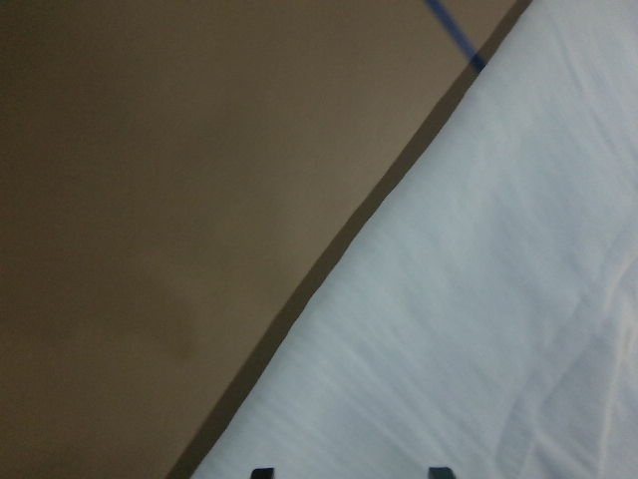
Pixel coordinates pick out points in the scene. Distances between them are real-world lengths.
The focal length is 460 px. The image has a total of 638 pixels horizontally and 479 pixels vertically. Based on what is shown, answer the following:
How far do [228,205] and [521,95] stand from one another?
0.215 meters

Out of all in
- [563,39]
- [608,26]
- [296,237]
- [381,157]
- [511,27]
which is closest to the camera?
[296,237]

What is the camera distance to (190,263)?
212 millimetres

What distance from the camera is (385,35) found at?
263 mm

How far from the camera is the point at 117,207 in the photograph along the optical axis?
0.649ft

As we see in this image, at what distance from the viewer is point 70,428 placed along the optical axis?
189 mm

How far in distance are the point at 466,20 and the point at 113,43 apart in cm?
21.1

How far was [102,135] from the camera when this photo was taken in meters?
0.196

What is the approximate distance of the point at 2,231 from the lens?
0.587ft

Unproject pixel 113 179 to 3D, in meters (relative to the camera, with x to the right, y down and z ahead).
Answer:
(-0.088, -0.027, 0.197)

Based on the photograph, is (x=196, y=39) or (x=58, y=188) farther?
(x=196, y=39)

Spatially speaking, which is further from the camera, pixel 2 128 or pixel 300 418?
pixel 300 418

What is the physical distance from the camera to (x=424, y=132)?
0.896 feet

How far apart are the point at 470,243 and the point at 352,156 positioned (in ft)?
0.313

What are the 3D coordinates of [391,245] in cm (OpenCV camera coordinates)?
(4.0, 0.2, 25.8)

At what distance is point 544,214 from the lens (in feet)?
1.029

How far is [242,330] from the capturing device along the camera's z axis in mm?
223

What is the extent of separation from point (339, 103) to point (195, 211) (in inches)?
3.81

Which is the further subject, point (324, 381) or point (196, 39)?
point (324, 381)

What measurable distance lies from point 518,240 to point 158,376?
23.3 centimetres

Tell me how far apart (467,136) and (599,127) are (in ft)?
0.428

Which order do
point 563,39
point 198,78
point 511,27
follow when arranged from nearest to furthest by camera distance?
1. point 198,78
2. point 511,27
3. point 563,39

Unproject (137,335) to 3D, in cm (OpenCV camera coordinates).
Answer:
(-7.9, 4.1, 20.1)
